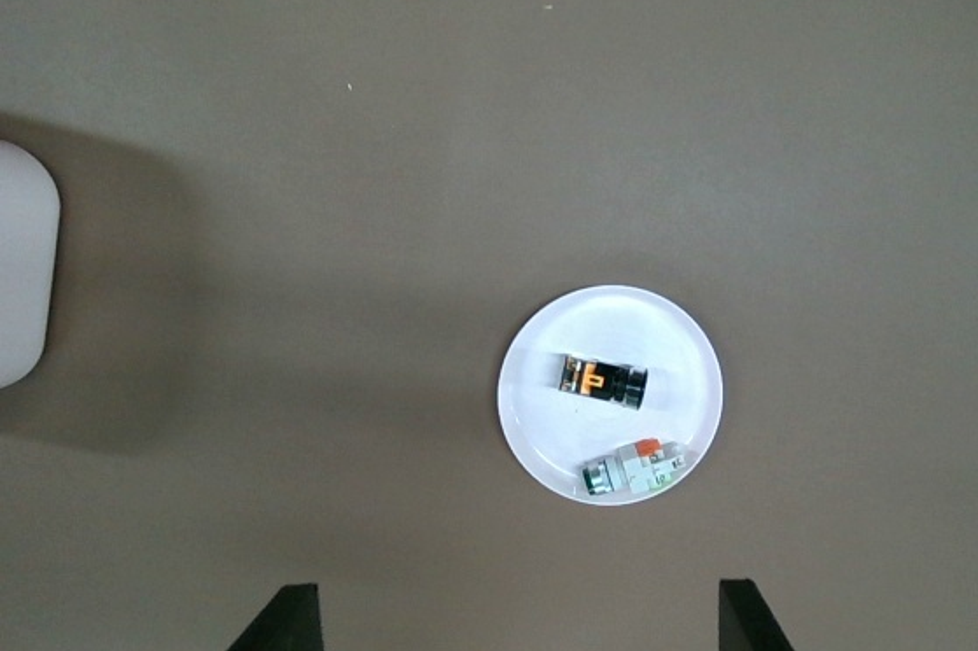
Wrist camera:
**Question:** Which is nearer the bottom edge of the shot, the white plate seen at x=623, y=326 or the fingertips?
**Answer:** The fingertips.

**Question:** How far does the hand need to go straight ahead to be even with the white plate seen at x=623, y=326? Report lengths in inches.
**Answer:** 15.8 inches.

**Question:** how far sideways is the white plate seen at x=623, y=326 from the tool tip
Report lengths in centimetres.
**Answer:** 6.4 centimetres to the right.

